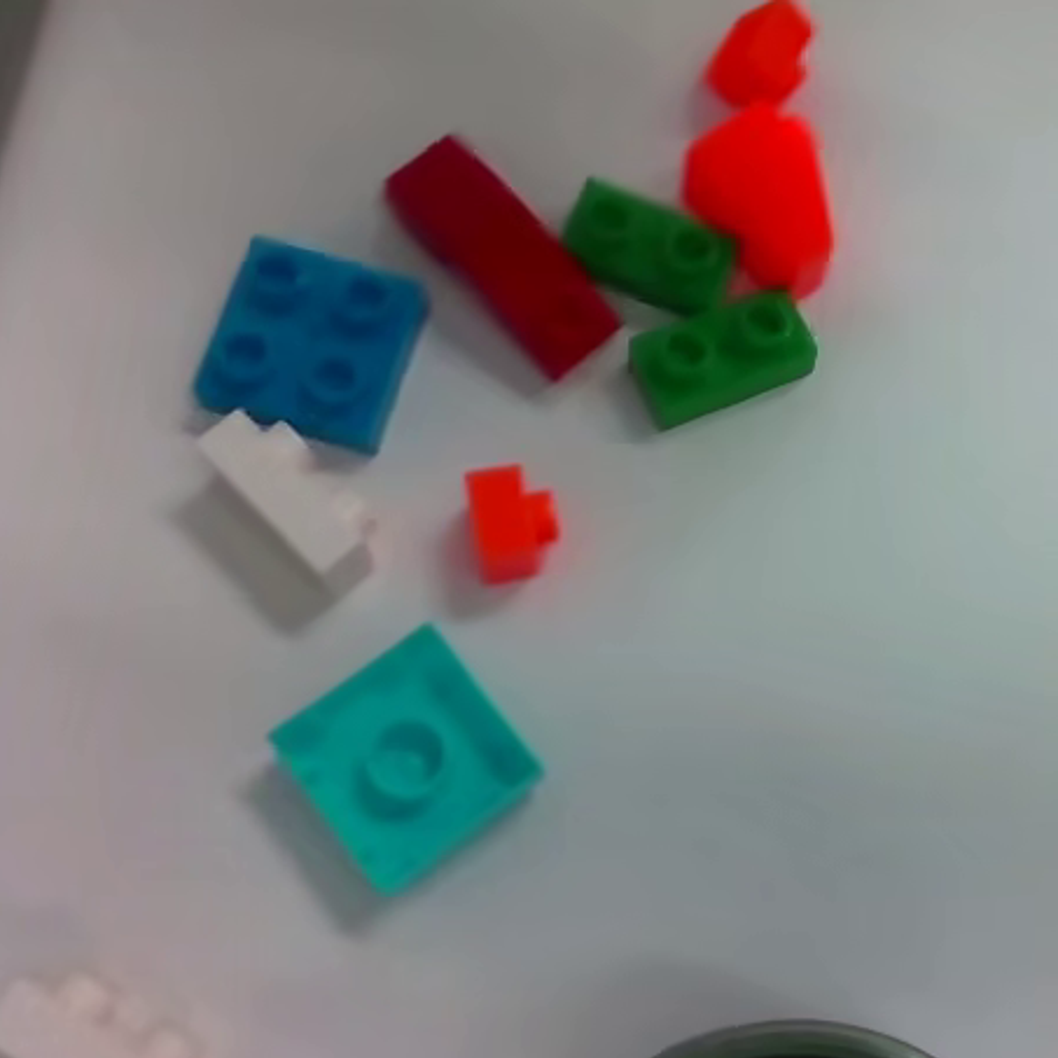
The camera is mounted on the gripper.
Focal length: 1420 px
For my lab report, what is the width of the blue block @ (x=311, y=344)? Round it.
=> Roughly 3cm.
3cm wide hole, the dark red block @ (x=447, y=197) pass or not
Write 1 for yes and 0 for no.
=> 1
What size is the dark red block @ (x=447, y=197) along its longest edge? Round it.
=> Roughly 5cm.
